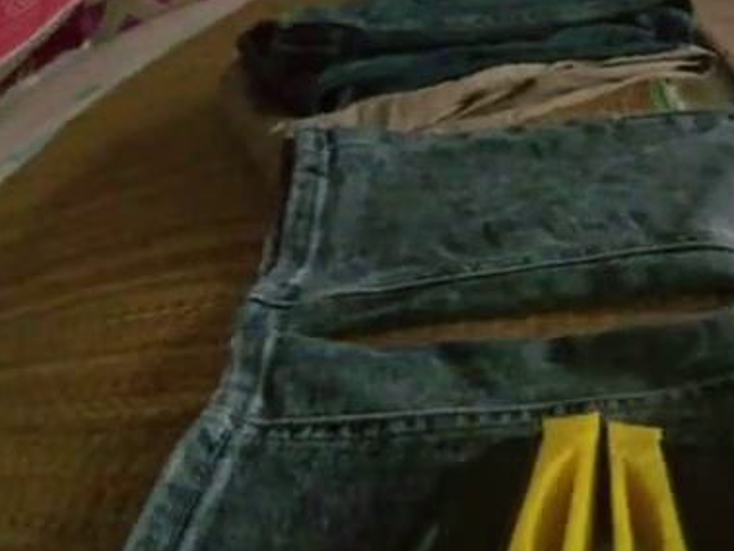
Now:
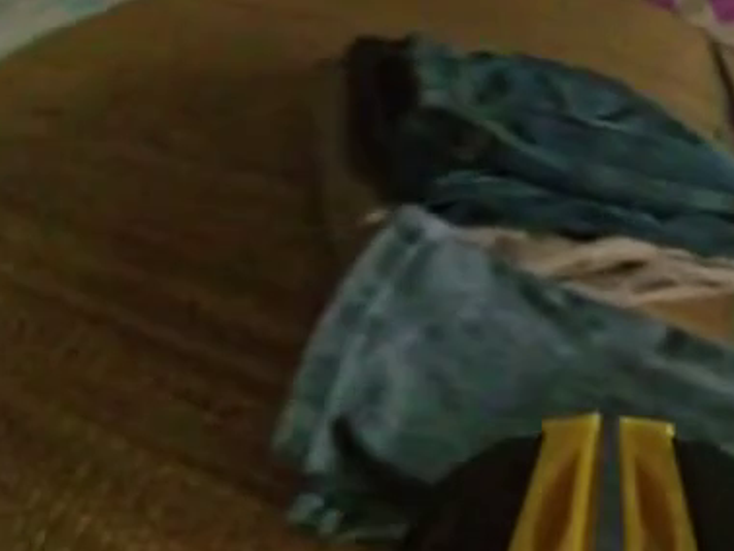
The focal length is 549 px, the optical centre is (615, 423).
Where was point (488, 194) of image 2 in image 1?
[364, 76]
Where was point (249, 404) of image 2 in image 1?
[202, 293]
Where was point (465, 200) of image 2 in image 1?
[345, 87]
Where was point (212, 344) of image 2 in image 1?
[171, 272]
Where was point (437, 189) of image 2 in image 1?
[319, 87]
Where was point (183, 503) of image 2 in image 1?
[154, 375]
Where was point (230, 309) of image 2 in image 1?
[182, 247]
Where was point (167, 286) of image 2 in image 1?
[133, 257]
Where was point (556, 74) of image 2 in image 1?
out of view
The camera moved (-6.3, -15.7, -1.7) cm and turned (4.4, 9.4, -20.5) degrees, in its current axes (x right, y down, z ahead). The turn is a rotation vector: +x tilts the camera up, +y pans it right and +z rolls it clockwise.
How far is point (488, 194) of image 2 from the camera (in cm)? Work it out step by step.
In image 1: (364, 76)
Lens distortion: too large to triangulate
Estimated depth ≈ 38.6 cm
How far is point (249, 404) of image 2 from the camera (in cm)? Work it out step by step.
In image 1: (202, 293)
Lens distortion: too large to triangulate
Estimated depth ≈ 28.8 cm
